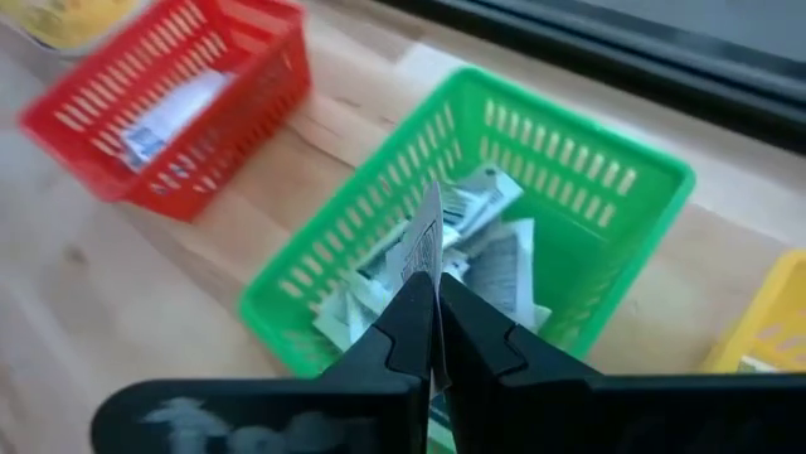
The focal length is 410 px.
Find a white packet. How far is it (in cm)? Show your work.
Position in the image: (160, 124)
Opposite edges: (124, 159), (214, 70)
Size in the image = √((214 − 124)² + (159 − 70)²) = 127 px
Actual size ≈ 8.8 cm
Distance = focal length × actual size / size in the image = 410 × 8.8 / 127 = 28.4 cm
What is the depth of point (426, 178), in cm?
21.2
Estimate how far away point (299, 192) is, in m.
0.251
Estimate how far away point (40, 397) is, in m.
0.219
